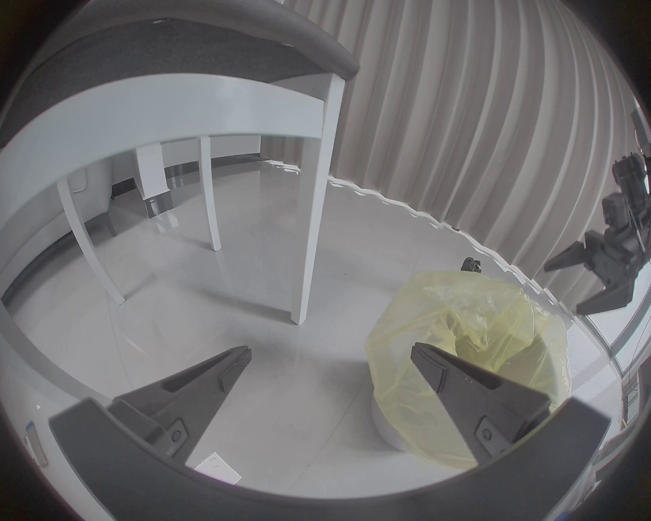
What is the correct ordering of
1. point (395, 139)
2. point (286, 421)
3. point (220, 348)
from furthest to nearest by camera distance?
1. point (395, 139)
2. point (220, 348)
3. point (286, 421)

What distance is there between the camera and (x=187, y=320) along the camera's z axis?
33.1 centimetres

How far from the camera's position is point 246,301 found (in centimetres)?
41.0

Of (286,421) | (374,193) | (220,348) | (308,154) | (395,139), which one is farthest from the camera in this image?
(374,193)

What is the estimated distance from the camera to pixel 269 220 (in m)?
0.73

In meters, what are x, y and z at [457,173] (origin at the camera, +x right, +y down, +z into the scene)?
(0.852, -0.567, 0.886)

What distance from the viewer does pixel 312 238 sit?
26.0 centimetres

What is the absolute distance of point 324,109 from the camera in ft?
0.48

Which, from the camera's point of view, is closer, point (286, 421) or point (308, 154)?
point (308, 154)

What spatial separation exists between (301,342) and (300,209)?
0.905ft

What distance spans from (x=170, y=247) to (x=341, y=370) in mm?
657

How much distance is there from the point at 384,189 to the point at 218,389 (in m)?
1.42

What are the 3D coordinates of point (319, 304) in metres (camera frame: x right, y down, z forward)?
(-0.016, 0.111, 0.445)

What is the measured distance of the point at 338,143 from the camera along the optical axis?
4.130 feet

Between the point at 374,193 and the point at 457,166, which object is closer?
the point at 457,166

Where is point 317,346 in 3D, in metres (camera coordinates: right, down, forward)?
(-0.016, 0.182, 0.356)

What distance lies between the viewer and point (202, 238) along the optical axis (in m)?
0.56

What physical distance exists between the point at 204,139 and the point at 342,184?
1.22 m

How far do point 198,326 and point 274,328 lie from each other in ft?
0.58

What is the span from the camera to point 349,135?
116.7 centimetres

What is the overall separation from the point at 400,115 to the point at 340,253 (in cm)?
111.1

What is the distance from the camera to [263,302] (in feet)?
1.37

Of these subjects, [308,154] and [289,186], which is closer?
[308,154]
